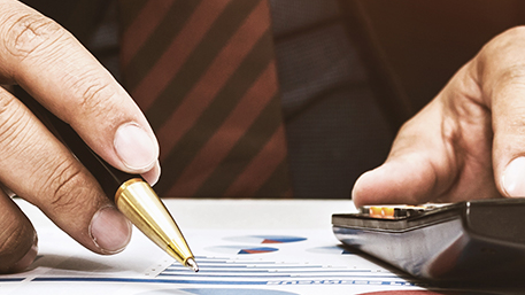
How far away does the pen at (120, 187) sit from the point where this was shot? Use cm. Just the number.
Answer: 46
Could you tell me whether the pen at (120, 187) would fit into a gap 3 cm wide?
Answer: yep
